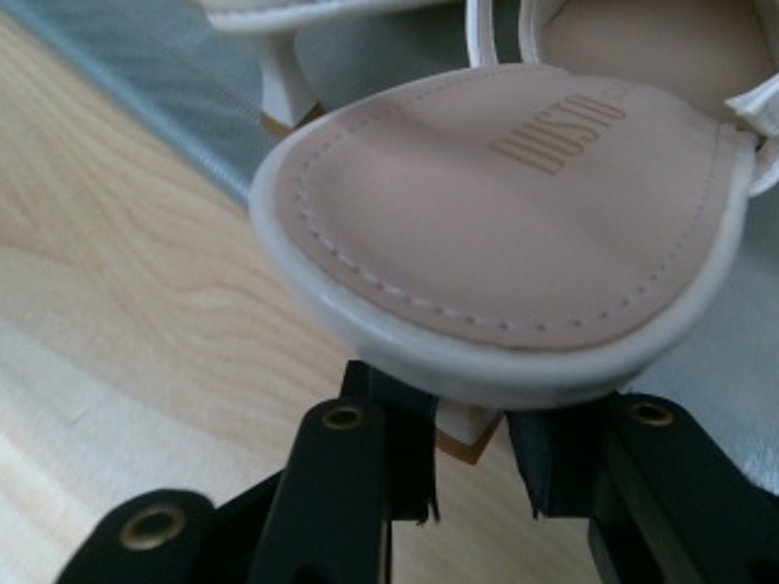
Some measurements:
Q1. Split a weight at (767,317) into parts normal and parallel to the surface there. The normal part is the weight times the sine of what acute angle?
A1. 90°

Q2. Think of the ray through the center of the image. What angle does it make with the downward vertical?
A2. 22°

